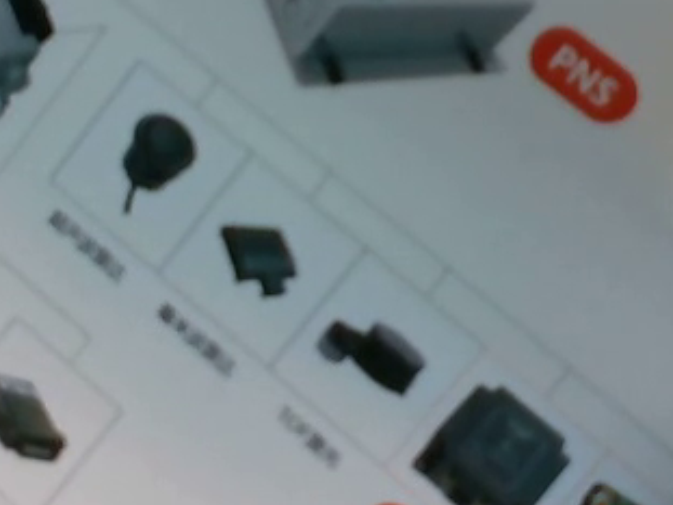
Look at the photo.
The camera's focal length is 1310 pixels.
what is distance of the surface at column 555, row 76 to the camera
No need to be exact.
=> Seen from the camera, the surface at column 555, row 76 lies at a depth of 5 in.
what depth is the surface at column 9, row 5 at
No need to be exact.
=> The surface at column 9, row 5 sits 5 in from the camera.
Please report the distance between the lens and the surface at column 204, row 356. No need to be exact.
=> The picture puts the surface at column 204, row 356 at a depth of 5 in.
Between the surface at column 20, row 144 and the surface at column 425, row 356, how far is it? No need to be exact.
=> The straight-line distance between the surface at column 425, row 356 and the surface at column 20, row 144 is 2 in.
How far away from the viewer does the surface at column 20, row 144 sit? No need to be exact.
=> Looking through the camera, the surface at column 20, row 144 is about 5 in away.
In three-dimensional space, how far apart are the surface at column 555, row 76 and the surface at column 7, row 66? No need to be exact.
=> The surface at column 555, row 76 and the surface at column 7, row 66 are 2 in apart.
